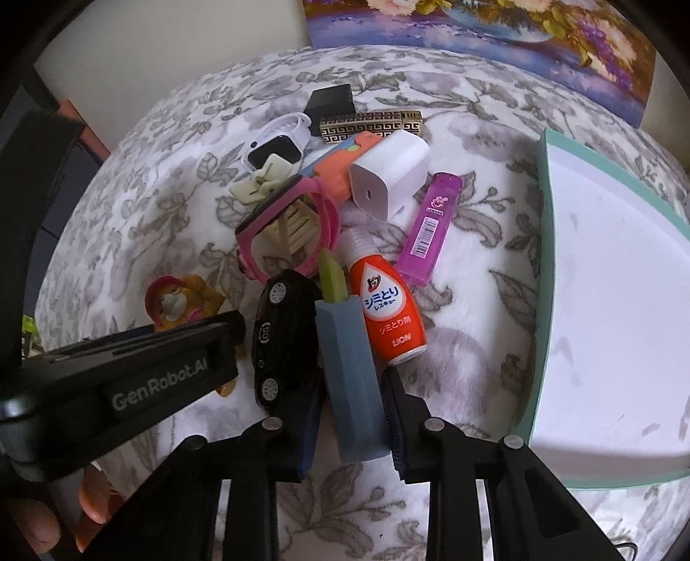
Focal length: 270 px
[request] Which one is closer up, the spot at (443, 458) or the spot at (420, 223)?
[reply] the spot at (443, 458)
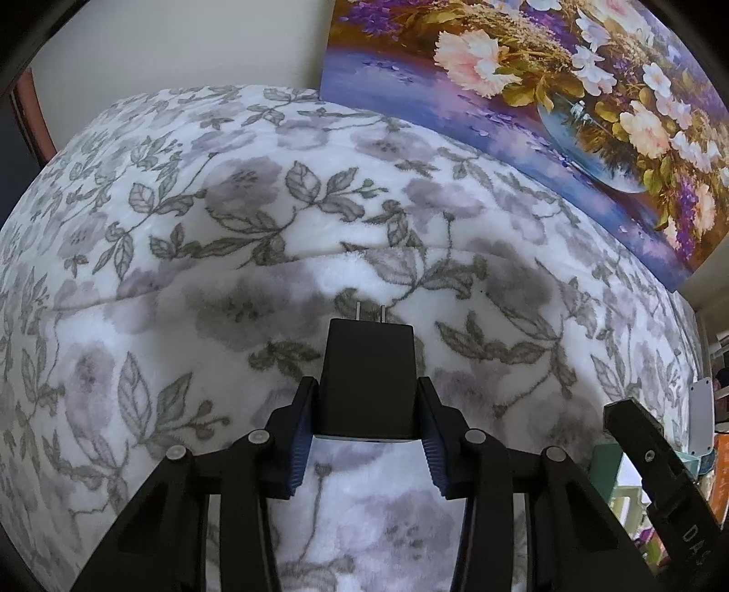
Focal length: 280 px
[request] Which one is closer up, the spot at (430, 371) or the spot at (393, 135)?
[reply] the spot at (430, 371)
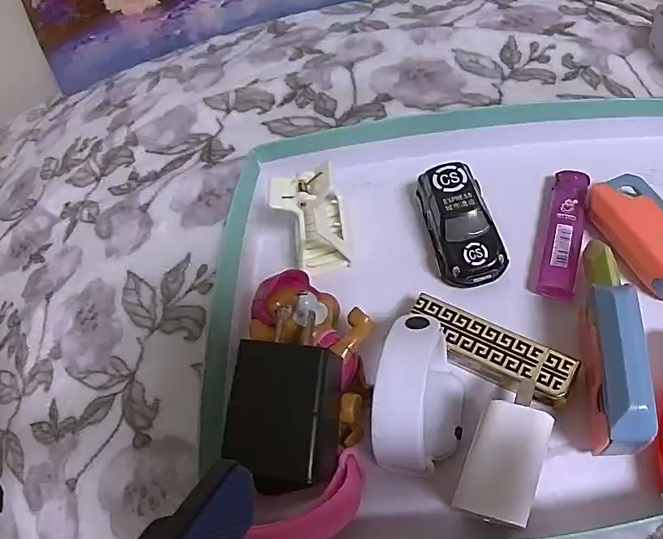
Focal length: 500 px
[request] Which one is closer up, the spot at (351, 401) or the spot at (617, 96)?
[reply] the spot at (351, 401)
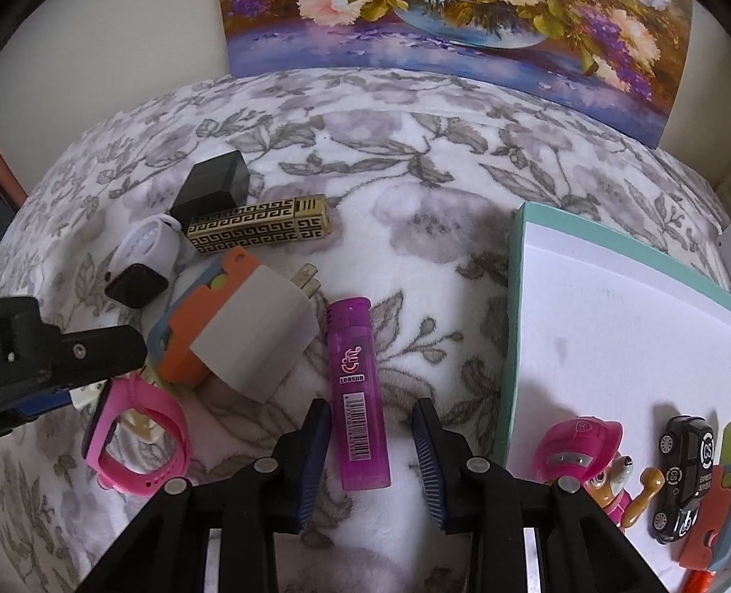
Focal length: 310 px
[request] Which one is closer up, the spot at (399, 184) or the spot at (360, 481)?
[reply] the spot at (360, 481)
